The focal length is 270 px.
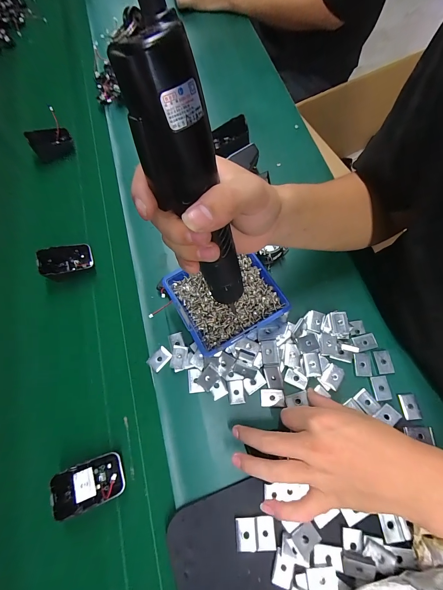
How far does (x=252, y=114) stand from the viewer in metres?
0.51

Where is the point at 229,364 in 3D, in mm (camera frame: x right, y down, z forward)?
(9, 86, 333)

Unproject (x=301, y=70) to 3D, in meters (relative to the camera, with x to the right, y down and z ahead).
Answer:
(0.224, -0.628, 0.748)

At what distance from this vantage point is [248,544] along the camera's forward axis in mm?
272

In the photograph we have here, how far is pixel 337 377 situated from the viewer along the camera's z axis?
1.074 ft

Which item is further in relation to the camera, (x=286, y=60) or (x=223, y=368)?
(x=286, y=60)

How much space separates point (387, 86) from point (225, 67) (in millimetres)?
537

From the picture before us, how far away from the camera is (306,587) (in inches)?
10.21

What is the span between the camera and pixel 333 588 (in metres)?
0.26

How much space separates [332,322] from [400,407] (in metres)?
0.12

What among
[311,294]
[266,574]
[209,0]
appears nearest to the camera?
[266,574]

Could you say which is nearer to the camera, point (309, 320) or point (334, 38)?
point (309, 320)

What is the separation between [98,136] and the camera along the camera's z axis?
1.676ft

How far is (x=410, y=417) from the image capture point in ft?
1.03

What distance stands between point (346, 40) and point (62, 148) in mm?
783

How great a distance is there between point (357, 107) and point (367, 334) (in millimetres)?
779

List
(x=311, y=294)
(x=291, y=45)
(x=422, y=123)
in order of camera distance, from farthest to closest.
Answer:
(x=291, y=45) → (x=311, y=294) → (x=422, y=123)

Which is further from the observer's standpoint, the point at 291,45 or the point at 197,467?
the point at 291,45

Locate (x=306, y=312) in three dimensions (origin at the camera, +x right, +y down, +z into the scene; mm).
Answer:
(116, 24, 368)

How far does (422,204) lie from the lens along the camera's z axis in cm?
23.1

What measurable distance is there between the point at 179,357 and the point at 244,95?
0.52 metres

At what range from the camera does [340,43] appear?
28.14 inches

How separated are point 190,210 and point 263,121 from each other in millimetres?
458
